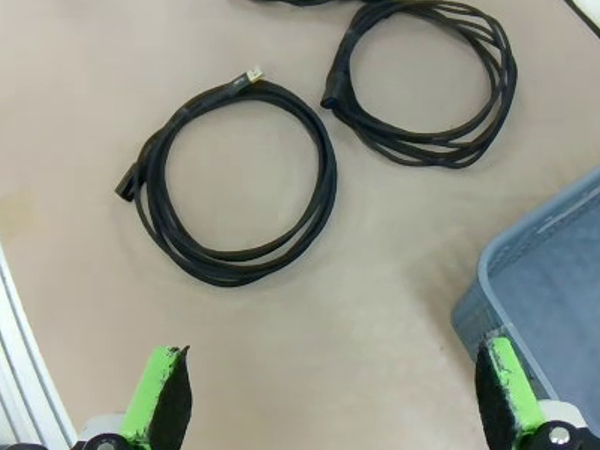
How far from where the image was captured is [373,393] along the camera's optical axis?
1.255 feet

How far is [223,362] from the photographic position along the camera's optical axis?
0.394 m

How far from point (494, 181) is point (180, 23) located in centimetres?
33.1

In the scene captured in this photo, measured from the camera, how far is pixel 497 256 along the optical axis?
305mm

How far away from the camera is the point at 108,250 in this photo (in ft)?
1.399

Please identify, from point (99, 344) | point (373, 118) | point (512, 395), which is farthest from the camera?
point (373, 118)

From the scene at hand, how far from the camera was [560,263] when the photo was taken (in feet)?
1.321

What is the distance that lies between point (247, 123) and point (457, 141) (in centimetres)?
17.9

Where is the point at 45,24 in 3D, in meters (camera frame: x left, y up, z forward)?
(0.275, 0.210, 0.509)

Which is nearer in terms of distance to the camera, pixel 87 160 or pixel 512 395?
pixel 512 395

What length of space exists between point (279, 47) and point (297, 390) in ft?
0.991

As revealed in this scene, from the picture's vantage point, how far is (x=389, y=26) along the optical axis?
0.486 metres

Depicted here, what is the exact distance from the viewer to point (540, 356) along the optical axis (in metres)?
0.380

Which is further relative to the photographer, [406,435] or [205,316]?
[205,316]

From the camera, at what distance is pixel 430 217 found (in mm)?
424

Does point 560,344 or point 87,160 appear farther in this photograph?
point 87,160

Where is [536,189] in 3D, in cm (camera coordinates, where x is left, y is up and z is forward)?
(-19.9, 2.9, 42.8)

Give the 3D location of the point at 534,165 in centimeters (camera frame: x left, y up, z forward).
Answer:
(-20.2, 5.0, 43.5)

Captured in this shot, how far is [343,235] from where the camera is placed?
42.2 centimetres

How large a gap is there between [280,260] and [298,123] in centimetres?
12.5

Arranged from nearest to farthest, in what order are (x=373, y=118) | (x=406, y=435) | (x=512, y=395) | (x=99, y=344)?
(x=512, y=395) → (x=406, y=435) → (x=99, y=344) → (x=373, y=118)

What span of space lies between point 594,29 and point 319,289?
16.13 inches

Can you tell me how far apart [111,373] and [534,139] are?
40.4 cm
